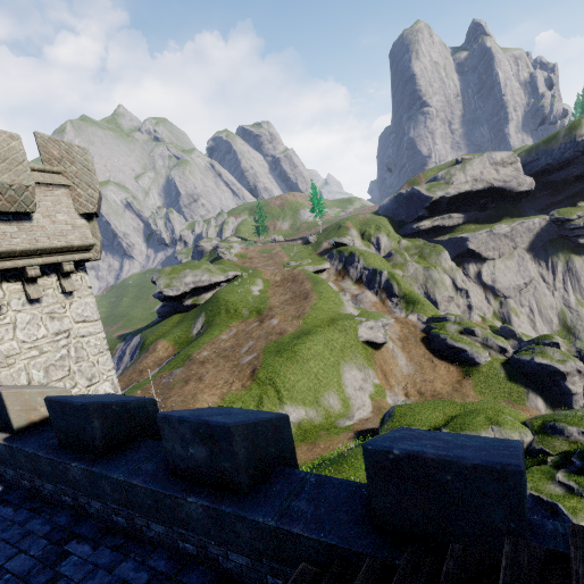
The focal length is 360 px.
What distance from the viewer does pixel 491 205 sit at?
69520 mm

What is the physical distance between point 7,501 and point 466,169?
75875mm

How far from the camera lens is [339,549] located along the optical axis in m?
3.43

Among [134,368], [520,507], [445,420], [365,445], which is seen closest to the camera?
[520,507]

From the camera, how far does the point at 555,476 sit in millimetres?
17415

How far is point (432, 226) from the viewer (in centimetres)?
6847

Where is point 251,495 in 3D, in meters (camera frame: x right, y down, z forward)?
(-0.50, 2.54, 4.38)

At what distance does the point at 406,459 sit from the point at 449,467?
368 mm

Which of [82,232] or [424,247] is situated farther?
[424,247]

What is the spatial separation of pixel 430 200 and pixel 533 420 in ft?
167

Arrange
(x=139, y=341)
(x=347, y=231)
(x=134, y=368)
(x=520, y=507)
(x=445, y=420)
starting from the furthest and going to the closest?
(x=347, y=231)
(x=139, y=341)
(x=134, y=368)
(x=445, y=420)
(x=520, y=507)

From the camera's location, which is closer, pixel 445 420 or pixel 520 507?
pixel 520 507

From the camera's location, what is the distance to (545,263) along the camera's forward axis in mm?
65478

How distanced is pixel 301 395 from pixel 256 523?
92.2 feet

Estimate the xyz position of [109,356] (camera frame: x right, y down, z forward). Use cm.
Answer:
(-596, 214, 1202)

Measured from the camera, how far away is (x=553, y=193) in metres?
69.1

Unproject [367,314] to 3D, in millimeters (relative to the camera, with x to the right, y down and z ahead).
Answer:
(8191, 2476, 38841)

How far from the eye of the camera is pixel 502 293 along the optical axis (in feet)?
208

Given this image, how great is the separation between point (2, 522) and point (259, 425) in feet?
18.2

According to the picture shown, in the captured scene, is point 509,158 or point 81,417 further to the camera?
point 509,158

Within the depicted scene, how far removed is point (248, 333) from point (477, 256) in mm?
47669

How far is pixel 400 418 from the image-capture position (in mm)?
24867

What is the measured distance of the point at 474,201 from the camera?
225ft
